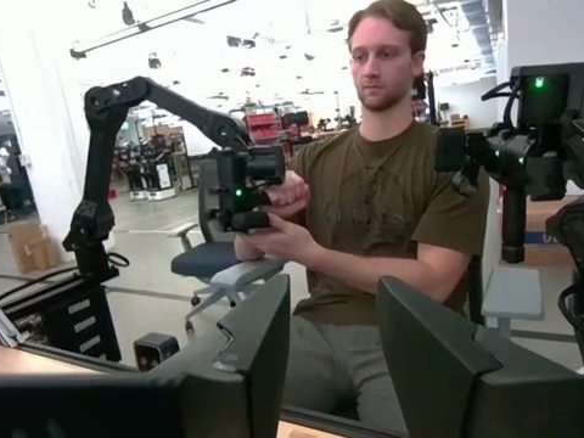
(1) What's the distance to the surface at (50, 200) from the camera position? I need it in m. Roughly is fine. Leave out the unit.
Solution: 3.45
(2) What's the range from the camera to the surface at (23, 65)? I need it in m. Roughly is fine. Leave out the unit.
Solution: 3.23
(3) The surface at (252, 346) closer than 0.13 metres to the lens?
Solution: yes
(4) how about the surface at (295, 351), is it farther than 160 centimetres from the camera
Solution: no
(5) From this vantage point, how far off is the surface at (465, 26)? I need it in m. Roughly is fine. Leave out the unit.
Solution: 3.92
